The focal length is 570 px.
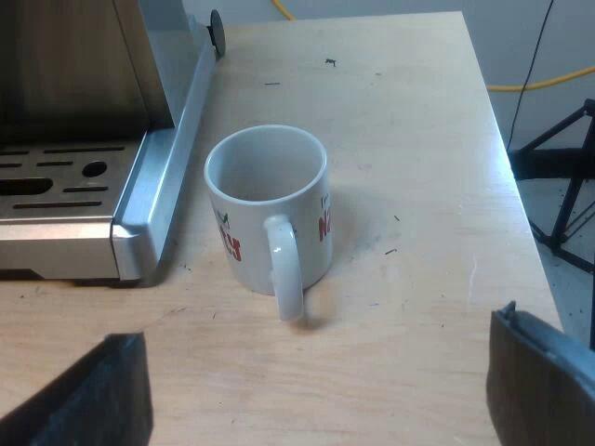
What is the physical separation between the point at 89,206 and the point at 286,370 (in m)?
0.18

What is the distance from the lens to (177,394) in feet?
1.20

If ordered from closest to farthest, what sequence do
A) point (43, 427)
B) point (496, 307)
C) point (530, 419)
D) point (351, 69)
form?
point (43, 427) < point (530, 419) < point (496, 307) < point (351, 69)

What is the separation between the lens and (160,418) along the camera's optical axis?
35.5 cm

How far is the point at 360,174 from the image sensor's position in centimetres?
50.4

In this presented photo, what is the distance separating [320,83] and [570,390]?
0.56m

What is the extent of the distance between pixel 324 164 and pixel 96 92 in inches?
8.37

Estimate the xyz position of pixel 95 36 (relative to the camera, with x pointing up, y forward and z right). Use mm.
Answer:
(147, 426, -157)

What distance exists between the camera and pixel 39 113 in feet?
1.56

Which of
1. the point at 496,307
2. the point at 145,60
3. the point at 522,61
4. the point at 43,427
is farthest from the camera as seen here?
the point at 522,61

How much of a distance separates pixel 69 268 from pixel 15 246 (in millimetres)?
39

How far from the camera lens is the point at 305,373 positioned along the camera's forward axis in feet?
1.21

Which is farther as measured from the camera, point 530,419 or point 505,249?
point 505,249

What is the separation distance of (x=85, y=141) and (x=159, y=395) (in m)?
0.22

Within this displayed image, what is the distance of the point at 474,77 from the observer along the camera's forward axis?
60.0 centimetres

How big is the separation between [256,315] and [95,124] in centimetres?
21.8

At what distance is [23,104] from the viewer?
18.50 inches

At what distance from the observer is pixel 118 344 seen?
94 millimetres

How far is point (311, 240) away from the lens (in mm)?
386

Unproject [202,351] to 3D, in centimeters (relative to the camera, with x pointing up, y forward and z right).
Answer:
(-8.1, 38.7, -7.0)

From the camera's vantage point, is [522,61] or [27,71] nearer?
[27,71]

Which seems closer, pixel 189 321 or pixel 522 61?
pixel 189 321

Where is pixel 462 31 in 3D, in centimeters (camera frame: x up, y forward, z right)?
(23.7, 67.0, 18.3)
